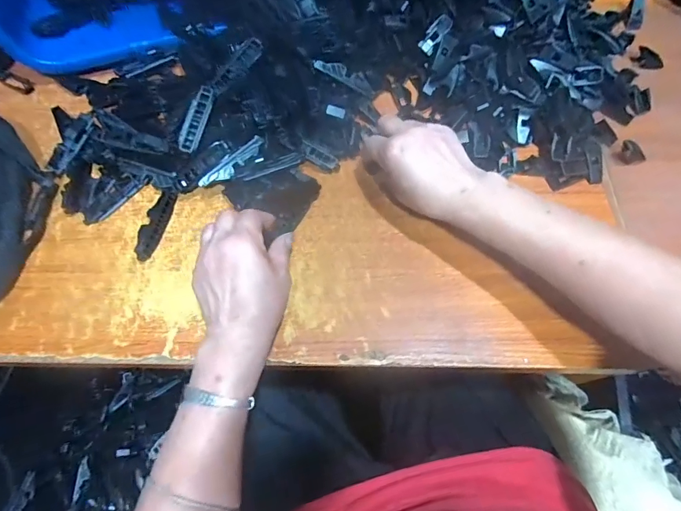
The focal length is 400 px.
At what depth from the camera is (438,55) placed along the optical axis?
467mm

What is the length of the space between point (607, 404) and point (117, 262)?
27.12 inches

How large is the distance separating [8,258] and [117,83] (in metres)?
0.24

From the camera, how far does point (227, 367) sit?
0.998 feet

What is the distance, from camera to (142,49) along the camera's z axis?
1.646 ft

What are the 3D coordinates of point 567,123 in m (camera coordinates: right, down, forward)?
(0.246, -0.144, 0.435)

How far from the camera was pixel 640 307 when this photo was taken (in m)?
0.27

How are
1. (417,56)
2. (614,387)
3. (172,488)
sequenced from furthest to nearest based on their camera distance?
(614,387) → (417,56) → (172,488)

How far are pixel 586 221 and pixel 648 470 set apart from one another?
42.0 centimetres

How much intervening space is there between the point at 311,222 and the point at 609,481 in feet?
1.60

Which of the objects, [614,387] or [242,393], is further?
[614,387]

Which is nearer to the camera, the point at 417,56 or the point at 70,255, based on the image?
the point at 70,255

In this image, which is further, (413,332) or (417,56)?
(417,56)

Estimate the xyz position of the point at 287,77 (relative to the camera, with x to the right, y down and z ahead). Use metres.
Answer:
(-0.058, -0.194, 0.439)

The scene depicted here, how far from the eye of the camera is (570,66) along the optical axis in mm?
451

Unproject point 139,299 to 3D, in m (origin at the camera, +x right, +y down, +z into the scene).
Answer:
(-0.199, 0.043, 0.398)

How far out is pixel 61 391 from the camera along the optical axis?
76.0 cm

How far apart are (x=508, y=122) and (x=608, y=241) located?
0.744ft

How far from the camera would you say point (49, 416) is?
74.0 centimetres

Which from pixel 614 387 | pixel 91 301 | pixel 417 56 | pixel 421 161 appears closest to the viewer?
pixel 421 161

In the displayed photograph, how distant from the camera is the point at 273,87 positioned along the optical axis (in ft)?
1.44

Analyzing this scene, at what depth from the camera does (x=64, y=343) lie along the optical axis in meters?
0.38

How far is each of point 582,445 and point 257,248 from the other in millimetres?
519
